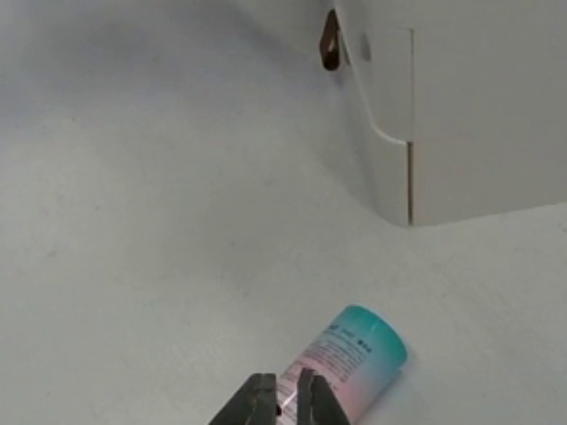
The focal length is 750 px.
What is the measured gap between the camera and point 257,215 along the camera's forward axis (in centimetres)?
50.1

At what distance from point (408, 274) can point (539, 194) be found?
9.6cm

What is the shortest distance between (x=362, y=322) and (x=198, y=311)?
118mm

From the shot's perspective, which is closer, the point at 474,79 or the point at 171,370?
the point at 474,79

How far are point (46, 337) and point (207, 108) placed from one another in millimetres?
209

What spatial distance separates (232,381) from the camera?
425 mm

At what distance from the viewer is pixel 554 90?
395mm

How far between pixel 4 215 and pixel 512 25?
1.176 ft

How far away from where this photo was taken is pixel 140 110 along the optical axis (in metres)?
0.582

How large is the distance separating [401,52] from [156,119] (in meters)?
0.256

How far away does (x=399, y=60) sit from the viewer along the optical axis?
37.0cm

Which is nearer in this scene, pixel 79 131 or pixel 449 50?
pixel 449 50

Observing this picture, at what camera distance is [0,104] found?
0.609 meters

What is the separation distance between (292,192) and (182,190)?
7.6cm

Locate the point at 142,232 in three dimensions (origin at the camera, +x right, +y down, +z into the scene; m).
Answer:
(-0.093, 0.014, 0.505)

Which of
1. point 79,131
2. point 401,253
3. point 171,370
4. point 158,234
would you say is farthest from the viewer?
point 79,131

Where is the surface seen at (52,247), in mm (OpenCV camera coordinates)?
(-154, 25, 509)

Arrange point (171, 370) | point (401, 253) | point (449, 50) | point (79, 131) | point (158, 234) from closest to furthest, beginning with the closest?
point (449, 50)
point (171, 370)
point (401, 253)
point (158, 234)
point (79, 131)

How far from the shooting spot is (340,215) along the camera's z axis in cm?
49.1

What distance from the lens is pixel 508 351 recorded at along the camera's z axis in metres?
0.413

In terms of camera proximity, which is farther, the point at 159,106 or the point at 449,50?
the point at 159,106

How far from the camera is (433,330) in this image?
0.428 metres

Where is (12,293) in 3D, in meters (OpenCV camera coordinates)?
(-0.175, 0.053, 0.489)
